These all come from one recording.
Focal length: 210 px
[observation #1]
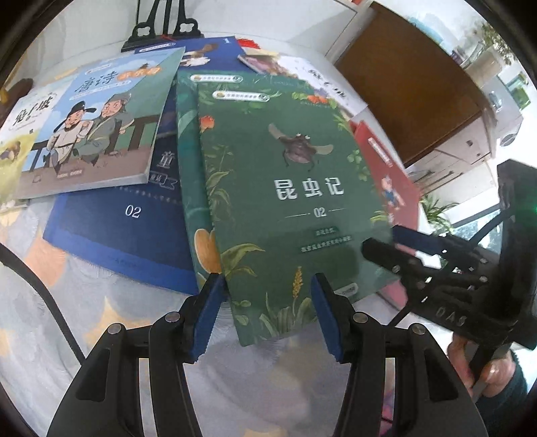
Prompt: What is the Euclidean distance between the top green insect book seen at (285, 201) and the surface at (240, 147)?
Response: 2.2 in

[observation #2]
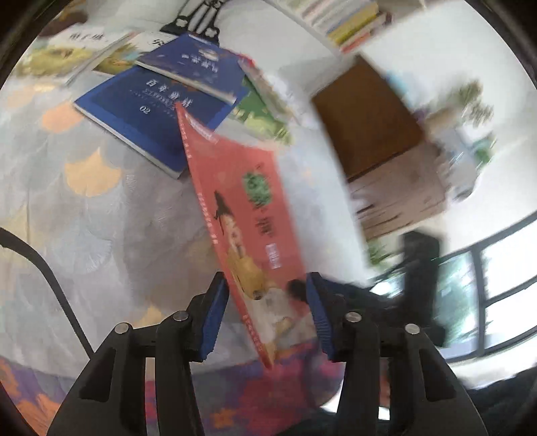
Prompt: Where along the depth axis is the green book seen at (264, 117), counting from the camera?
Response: 11.6 in

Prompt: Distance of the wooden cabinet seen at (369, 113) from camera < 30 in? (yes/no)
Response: yes

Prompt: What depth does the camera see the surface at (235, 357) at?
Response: 6.0 in

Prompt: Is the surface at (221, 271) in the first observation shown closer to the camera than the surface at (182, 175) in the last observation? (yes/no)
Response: yes

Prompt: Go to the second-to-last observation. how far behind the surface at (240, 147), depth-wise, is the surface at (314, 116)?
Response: 1.5 in

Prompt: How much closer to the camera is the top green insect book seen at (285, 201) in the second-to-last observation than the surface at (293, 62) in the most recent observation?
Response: 12.8 in

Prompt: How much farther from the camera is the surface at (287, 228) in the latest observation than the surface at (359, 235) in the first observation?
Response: 3.0 in

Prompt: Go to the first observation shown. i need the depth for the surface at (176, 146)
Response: 5.8 in

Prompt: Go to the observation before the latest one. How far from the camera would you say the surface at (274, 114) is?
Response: 6.9 in

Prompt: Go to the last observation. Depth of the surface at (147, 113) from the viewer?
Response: 6.6 in

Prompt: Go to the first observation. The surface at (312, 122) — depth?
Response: 7.4 in

